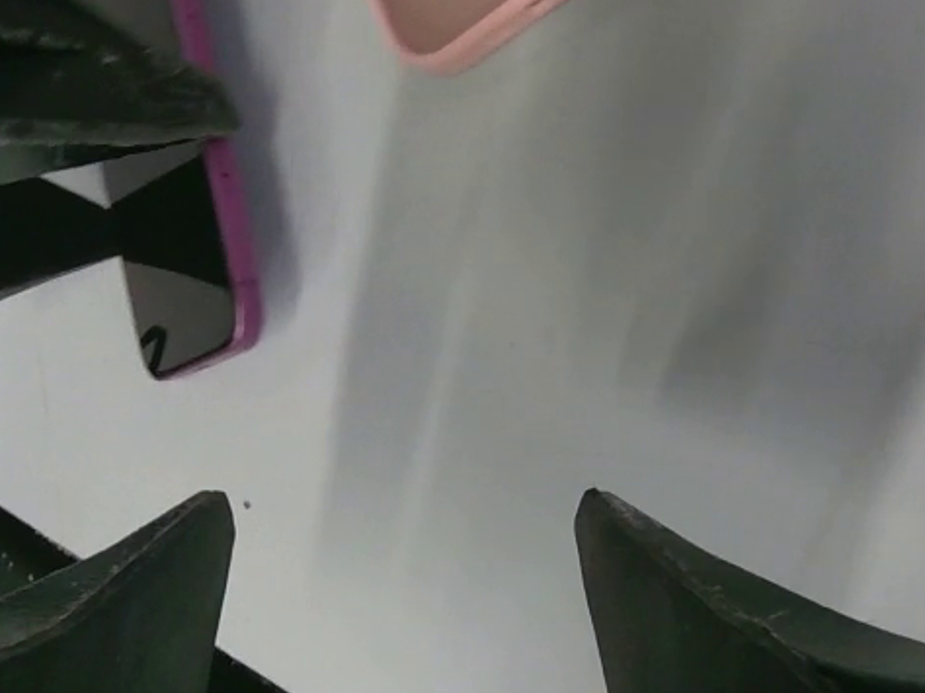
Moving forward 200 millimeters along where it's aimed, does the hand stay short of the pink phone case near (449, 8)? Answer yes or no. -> no
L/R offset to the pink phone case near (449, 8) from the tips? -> 11 millimeters to the right
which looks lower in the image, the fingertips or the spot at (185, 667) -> the spot at (185, 667)
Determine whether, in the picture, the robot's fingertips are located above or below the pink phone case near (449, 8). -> below
